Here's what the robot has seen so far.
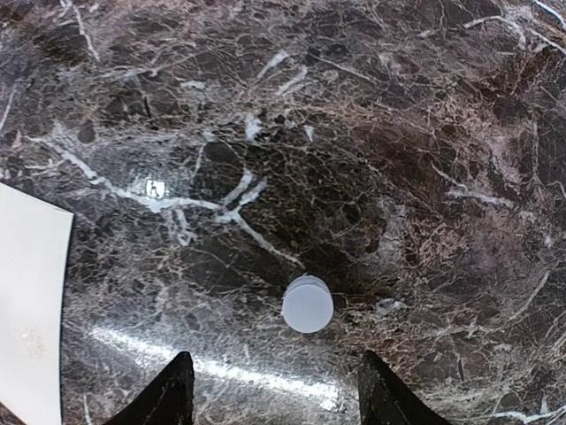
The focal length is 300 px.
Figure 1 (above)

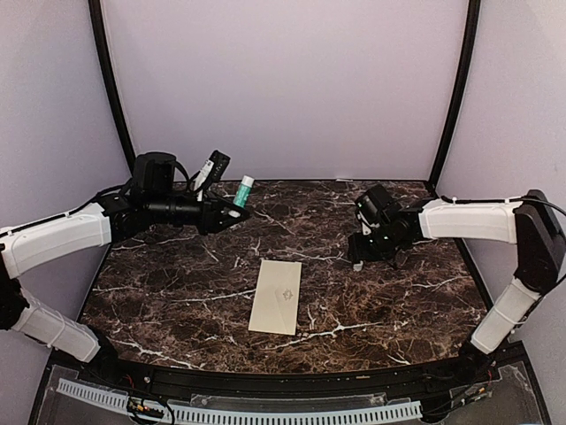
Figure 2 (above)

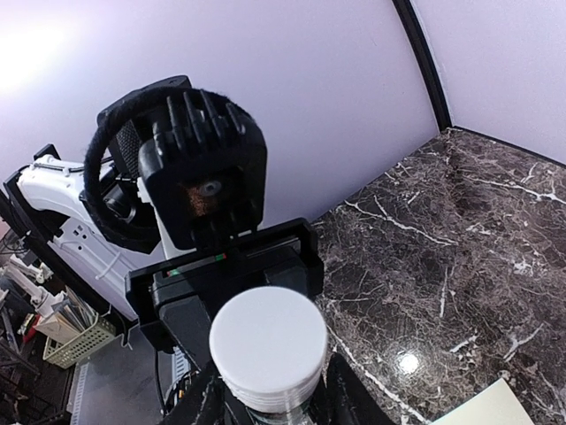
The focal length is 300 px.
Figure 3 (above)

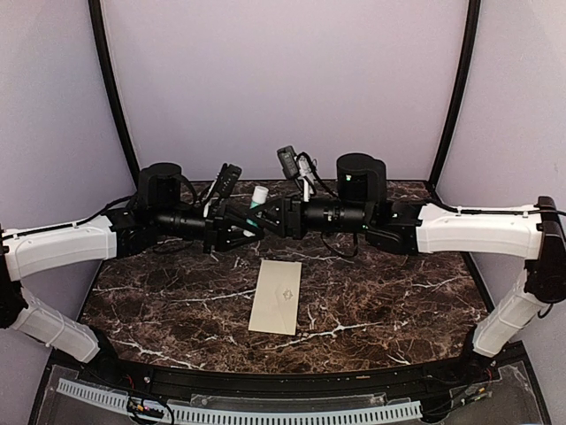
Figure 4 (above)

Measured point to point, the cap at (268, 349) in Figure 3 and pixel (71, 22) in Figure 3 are 65.1 centimetres apart.
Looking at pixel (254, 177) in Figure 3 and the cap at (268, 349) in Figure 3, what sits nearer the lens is the cap at (268, 349) in Figure 3.
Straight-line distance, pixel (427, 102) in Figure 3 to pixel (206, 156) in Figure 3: 79.0 centimetres.
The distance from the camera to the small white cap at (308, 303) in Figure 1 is 13.1 centimetres.
